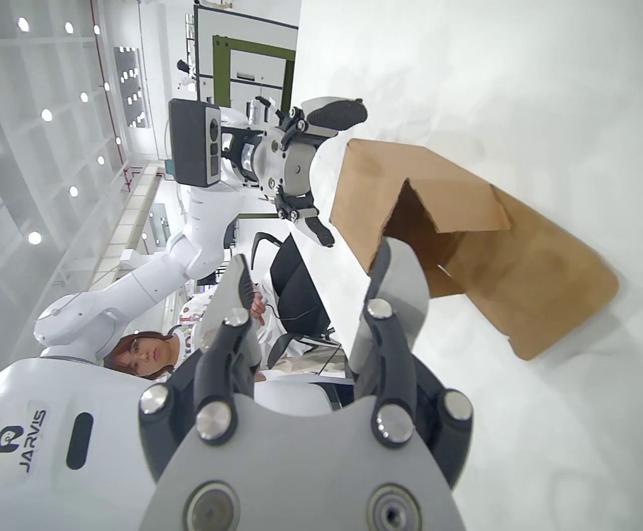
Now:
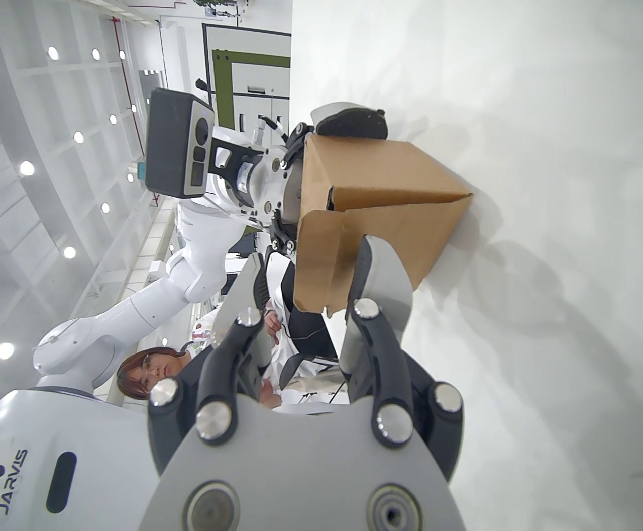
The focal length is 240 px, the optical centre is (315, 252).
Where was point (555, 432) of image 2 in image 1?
[514, 333]
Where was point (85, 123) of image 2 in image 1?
[54, 101]
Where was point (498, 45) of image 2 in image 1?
[483, 72]
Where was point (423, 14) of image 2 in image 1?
[430, 39]
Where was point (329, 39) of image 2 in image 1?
[342, 43]
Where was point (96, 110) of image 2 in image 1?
[66, 87]
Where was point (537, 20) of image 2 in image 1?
[510, 59]
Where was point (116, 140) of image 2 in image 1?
[87, 119]
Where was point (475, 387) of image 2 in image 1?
[458, 316]
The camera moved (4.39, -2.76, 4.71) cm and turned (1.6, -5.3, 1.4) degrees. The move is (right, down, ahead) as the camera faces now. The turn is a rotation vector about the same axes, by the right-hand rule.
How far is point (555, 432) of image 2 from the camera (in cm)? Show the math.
In image 1: (514, 333)
Lens distortion: too large to triangulate
Estimated depth ≈ 9.9 cm
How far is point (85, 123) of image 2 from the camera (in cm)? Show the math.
In image 1: (54, 101)
Lens distortion: too large to triangulate
Estimated depth ≈ 427.3 cm
